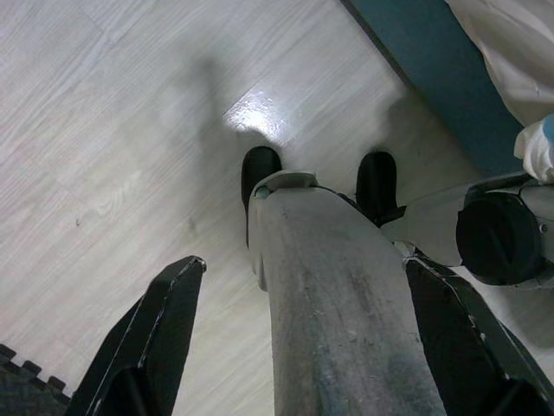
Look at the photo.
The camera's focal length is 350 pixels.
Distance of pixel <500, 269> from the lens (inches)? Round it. 12 in.
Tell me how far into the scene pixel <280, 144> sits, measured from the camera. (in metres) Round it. 0.60 m.
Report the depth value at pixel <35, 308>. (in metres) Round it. 0.61 m.
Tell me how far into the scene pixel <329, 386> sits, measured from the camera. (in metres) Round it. 0.10 m.
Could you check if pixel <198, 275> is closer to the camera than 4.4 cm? Nope.
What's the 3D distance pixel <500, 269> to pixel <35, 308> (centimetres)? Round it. 71 cm.
